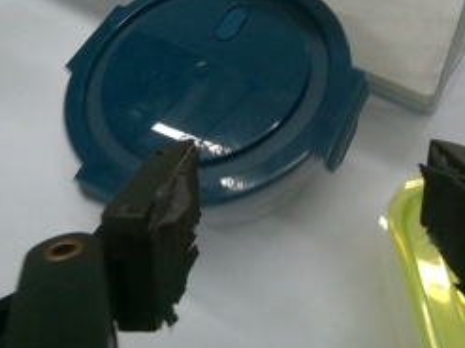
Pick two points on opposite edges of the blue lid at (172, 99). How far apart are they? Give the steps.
Real span: about 14.3 cm
Edges: (64, 122), (350, 62)
Span in pixels = sqrt((350 - 64)^2 + (122 - 62)^2) = 292 px
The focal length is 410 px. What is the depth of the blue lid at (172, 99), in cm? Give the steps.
Distance from the camera = focal length * real span / span in pixels = 410 * 14.3 / 292 = 20.1 cm
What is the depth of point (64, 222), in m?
0.254
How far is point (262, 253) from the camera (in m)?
0.226
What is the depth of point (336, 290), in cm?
21.1
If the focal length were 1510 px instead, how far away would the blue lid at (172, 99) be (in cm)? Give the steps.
Distance from the camera = focal length * real span / span in pixels = 1510 * 14.3 / 292 = 73.9 cm
